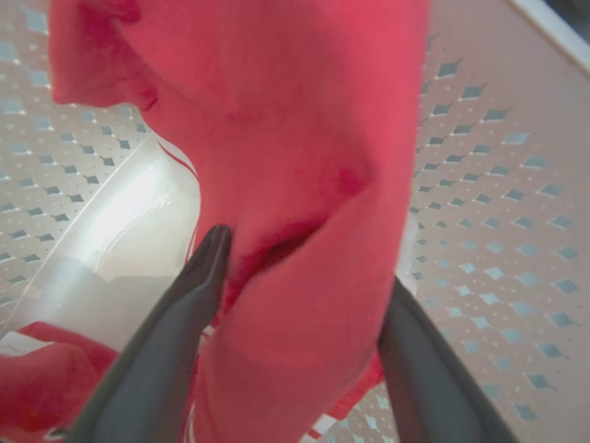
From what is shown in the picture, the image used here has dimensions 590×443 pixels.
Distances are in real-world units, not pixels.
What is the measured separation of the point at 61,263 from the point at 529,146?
0.226 m

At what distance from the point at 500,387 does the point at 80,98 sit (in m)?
0.203

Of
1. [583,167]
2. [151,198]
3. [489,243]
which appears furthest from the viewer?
[151,198]

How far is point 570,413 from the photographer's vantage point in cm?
9.1

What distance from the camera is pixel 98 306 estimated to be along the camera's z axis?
6.78 inches

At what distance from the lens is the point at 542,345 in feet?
0.347

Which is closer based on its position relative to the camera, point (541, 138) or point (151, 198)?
point (541, 138)

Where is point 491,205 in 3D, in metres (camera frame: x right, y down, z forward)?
(0.085, -0.007, 0.126)

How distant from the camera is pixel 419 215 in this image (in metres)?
0.167

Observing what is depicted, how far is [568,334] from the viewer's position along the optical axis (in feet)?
0.325

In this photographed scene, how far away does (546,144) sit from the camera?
0.095 meters

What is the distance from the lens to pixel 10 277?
150mm

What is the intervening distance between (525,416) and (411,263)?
86mm

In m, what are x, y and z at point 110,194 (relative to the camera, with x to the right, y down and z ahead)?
(-0.103, -0.015, 0.167)

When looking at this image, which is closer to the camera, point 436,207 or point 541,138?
point 541,138

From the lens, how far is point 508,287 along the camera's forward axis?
0.123 meters

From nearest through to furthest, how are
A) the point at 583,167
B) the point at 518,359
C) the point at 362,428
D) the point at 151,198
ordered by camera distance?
the point at 583,167 → the point at 518,359 → the point at 362,428 → the point at 151,198

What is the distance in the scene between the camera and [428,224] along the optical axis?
164 millimetres

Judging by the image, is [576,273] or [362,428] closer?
[576,273]

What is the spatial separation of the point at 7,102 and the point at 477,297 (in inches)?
7.91

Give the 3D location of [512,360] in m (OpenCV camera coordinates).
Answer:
(0.084, 0.054, 0.113)

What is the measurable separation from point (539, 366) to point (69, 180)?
0.219m

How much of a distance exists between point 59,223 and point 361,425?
0.190 m
